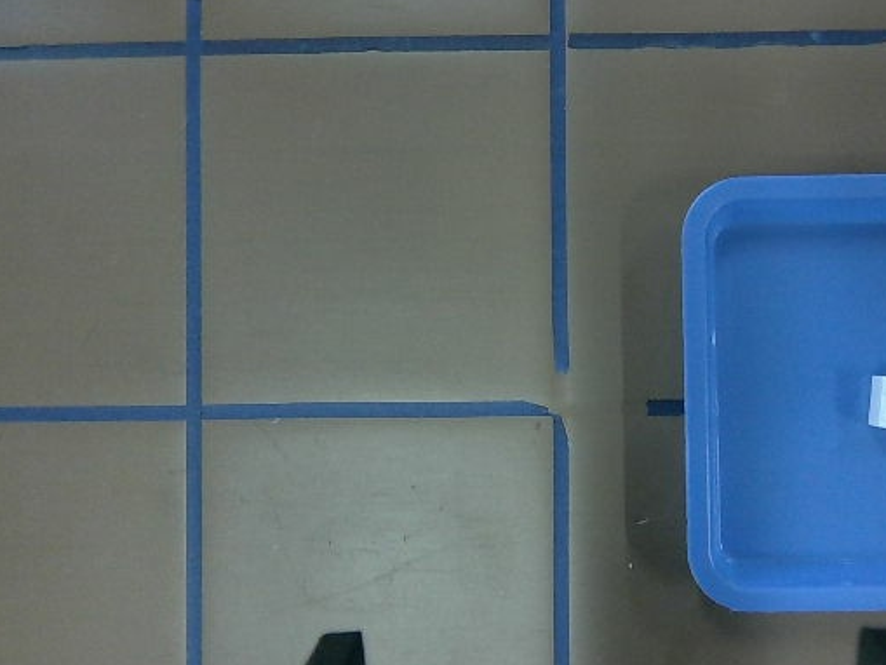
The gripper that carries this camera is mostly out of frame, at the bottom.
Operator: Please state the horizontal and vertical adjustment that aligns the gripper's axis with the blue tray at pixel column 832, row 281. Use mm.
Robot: Right by 166 mm, up by 60 mm
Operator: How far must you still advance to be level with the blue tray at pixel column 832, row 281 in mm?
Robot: About 373 mm
